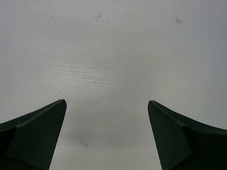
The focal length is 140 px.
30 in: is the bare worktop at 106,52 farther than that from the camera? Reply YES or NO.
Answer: NO
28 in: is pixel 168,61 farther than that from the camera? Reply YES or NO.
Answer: NO
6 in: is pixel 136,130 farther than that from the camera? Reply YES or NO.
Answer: YES
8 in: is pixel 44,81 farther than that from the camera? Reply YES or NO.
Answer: YES
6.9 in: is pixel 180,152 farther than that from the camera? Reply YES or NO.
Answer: NO
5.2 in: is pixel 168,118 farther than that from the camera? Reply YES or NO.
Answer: NO
